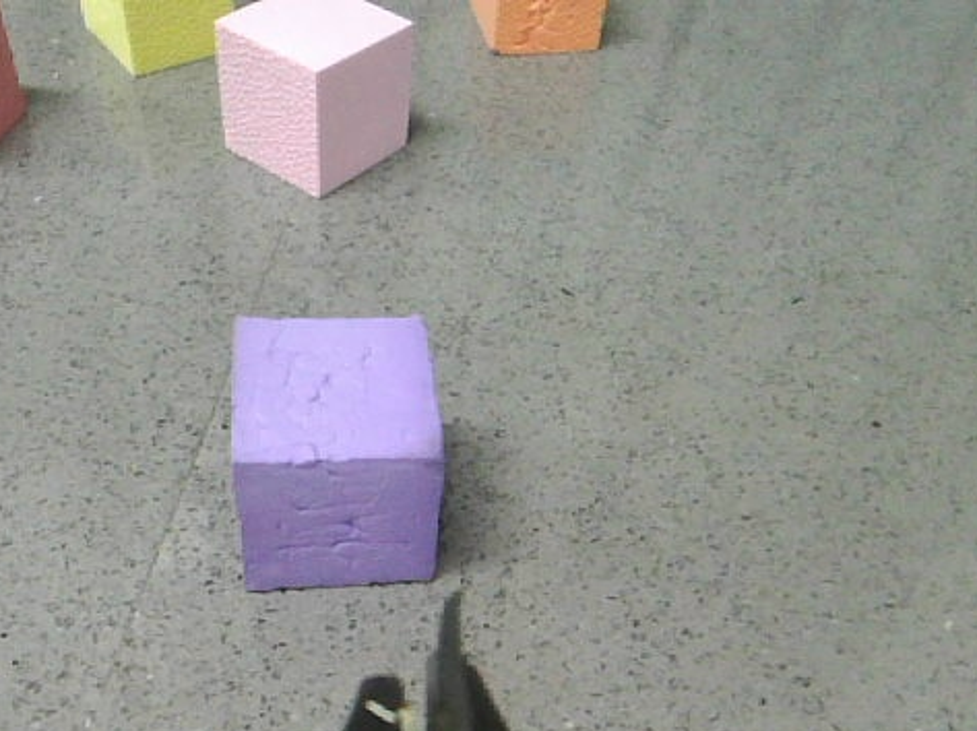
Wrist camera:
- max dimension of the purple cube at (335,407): 8.0 cm
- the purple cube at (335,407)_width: 5.6 cm
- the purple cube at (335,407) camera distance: 28.6 cm
